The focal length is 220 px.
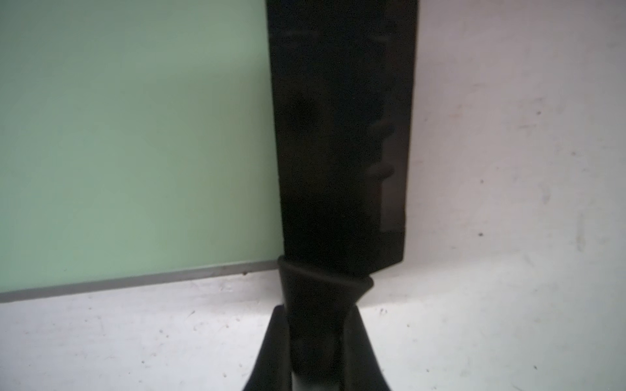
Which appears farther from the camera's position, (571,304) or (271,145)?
(571,304)

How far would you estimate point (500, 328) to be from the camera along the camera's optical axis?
0.361ft

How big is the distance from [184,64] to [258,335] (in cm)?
10.9

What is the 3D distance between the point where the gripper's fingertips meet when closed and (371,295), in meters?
0.029

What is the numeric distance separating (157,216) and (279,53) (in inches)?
2.79

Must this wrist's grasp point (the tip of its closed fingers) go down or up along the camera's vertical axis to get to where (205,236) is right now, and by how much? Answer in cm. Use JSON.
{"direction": "up", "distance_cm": 3.5}

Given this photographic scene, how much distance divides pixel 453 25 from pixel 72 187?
5.52 inches

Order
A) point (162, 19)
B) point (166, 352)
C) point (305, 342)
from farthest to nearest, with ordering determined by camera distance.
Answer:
point (166, 352), point (305, 342), point (162, 19)

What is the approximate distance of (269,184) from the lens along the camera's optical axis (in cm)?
8.2

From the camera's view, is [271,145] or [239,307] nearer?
[271,145]

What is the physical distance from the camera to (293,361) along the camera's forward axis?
0.286 ft

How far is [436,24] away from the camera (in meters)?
0.070

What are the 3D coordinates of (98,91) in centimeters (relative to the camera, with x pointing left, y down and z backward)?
(6.8, -3.1, -7.0)

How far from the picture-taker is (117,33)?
65 mm

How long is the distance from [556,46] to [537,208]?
0.056 m

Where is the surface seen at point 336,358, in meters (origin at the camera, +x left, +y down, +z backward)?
(-0.010, 0.060, -0.085)

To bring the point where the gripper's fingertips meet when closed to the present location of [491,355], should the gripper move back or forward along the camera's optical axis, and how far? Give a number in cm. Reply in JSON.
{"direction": "forward", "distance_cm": 2.1}

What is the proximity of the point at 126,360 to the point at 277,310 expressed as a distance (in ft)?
0.276

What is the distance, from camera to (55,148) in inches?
2.92

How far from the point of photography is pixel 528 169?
86 mm

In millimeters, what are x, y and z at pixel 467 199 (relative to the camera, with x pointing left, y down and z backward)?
(-63, 2, -88)

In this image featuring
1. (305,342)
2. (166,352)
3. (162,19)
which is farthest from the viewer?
(166,352)

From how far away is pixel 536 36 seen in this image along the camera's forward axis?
72mm

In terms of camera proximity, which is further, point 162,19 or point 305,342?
point 305,342

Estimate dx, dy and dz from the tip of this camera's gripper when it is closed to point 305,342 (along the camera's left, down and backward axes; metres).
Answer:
(0.003, 0.003, 0.010)

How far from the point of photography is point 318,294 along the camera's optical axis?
0.081 metres

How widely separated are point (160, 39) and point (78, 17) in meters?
0.023
